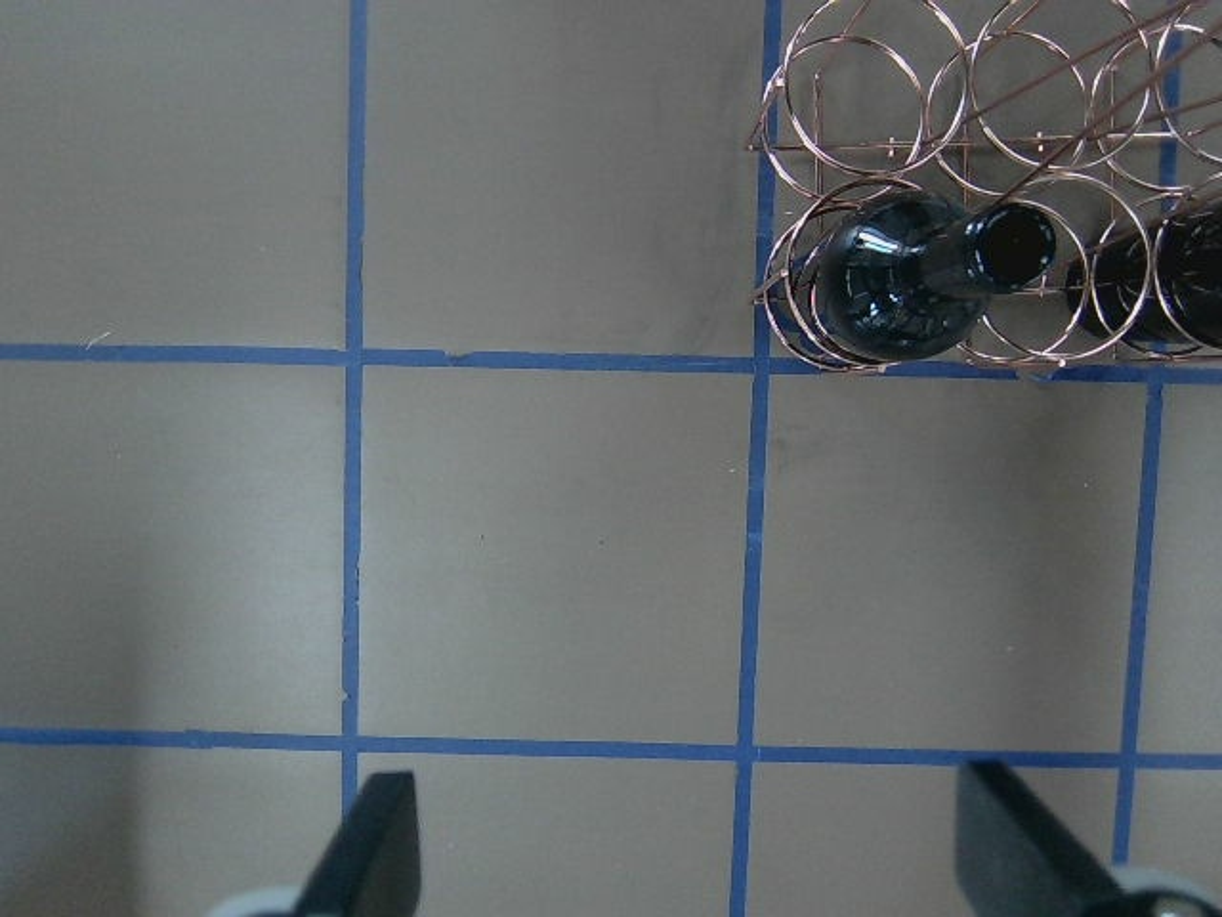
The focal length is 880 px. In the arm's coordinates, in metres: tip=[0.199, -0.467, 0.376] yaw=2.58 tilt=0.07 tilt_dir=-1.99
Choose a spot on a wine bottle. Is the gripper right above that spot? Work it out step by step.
Wine bottle: at (898, 285)
Spot straight below the gripper: (644, 542)
Offset right in the picture ≈ 0.099 m
Offset up in the picture ≈ 0.120 m
Picture right, in the arm's axes = (cos(yaw), sin(yaw)) = (cos(2.58), sin(2.58)) = (-0.846, 0.533)
Picture up, in the arm's axes = (-sin(yaw), cos(yaw)) = (-0.533, -0.846)
Move = offset right * picture right + offset up * picture up = 0.099 * (-0.846, 0.533) + 0.120 * (-0.533, -0.846) = (-0.148, -0.049) m
New position = tip + move = (0.199, -0.467) + (-0.148, -0.049) = (0.051, -0.516) m
Length of the move = sqrt((-0.148)^2 + (-0.049)^2) = 0.156 m
Lined up (within 0.02 m)? 0.156 >= 0.02, so no
